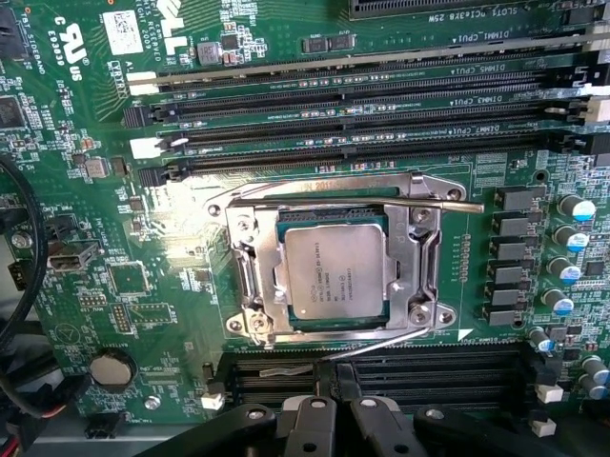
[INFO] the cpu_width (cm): 4
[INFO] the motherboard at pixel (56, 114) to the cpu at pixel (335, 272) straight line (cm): 13
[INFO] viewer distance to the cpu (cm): 15
